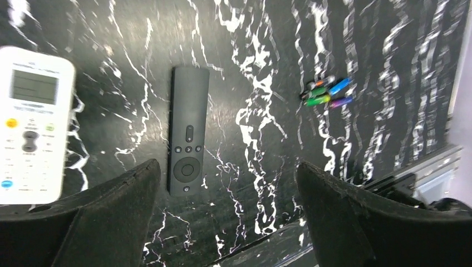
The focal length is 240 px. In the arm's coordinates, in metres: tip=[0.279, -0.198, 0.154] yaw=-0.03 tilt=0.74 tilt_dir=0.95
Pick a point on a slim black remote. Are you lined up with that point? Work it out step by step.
Slim black remote: pixel (188, 136)
Spot straight below the gripper: (175, 122)
Error right in the picture: about 0.015 m
Error up in the picture: about -0.018 m
Picture right, in the arm's axes = (cos(yaw), sin(yaw)) = (cos(-0.03), sin(-0.03)) = (1.000, -0.030)
Picture up, in the arm's axes = (-sin(yaw), cos(yaw)) = (0.030, 1.000)
Move = error right * picture right + error up * picture up = 0.015 * (1.000, -0.030) + (-0.018) * (0.030, 1.000) = (0.014, -0.018) m
New position = tip + move = (0.279, -0.198) + (0.014, -0.018) = (0.293, -0.216) m
Distance to move = sqrt(0.014^2 + (-0.018)^2) = 0.023 m
Lined up (within 0.02 m)? 0.023 >= 0.02, so no
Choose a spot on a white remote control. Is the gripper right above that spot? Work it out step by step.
White remote control: pixel (33, 125)
Spot straight below the gripper: (175, 122)
Error right in the picture: about -0.119 m
Error up in the picture: about 0.011 m
Picture right, in the arm's axes = (cos(yaw), sin(yaw)) = (cos(-0.03), sin(-0.03)) = (1.000, -0.030)
Picture up, in the arm's axes = (-sin(yaw), cos(yaw)) = (0.030, 1.000)
Move = error right * picture right + error up * picture up = -0.119 * (1.000, -0.030) + 0.011 * (0.030, 1.000) = (-0.119, 0.015) m
New position = tip + move = (0.279, -0.198) + (-0.119, 0.015) = (0.160, -0.183) m
Distance to move = sqrt((-0.119)^2 + 0.015^2) = 0.120 m
Lined up (within 0.02 m)? 0.120 >= 0.02, so no
